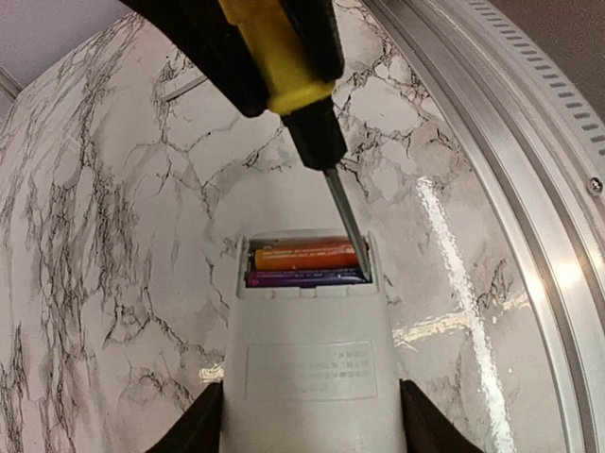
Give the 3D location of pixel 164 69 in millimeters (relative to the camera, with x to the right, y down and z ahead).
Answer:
(-155, -176, 289)

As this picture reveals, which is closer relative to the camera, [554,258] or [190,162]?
[554,258]

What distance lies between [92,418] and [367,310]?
0.200 meters

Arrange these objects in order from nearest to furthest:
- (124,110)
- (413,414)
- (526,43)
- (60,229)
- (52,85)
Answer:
(413,414)
(526,43)
(60,229)
(124,110)
(52,85)

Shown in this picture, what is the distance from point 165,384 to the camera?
6.17 inches

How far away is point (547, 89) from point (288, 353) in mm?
248

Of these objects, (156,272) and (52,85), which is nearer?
(156,272)

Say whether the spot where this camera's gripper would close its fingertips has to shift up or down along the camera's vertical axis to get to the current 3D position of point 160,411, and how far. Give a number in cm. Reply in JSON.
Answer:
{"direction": "down", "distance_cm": 4.9}

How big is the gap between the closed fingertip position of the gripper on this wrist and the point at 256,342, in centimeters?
2.6

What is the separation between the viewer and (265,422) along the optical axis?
0.077 metres

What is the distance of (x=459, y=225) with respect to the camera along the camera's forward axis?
0.156m

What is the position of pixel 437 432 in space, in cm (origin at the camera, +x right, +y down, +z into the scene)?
(3.1, 4.7, 6.2)

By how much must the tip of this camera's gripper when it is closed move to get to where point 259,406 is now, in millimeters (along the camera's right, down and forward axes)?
(-15, -4, -13)

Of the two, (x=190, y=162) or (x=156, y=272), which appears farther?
(x=190, y=162)

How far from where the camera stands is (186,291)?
0.177 m

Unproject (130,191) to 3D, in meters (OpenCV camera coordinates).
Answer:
(-0.138, -0.033, 0.222)

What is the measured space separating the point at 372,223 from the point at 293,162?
6.4 cm

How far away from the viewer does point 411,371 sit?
13.4 cm

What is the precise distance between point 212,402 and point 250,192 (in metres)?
0.136

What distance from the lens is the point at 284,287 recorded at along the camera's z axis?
0.106m

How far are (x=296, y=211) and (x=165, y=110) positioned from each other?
17.1cm

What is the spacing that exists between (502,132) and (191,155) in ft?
0.706

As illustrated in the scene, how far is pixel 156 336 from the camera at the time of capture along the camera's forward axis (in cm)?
17.0

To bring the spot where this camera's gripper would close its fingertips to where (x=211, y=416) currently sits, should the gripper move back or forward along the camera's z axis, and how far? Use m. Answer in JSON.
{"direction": "back", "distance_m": 0.018}

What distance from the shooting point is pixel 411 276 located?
15.2 centimetres

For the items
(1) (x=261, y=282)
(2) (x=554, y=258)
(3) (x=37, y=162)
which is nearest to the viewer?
(1) (x=261, y=282)

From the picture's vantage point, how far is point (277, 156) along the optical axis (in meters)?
0.200
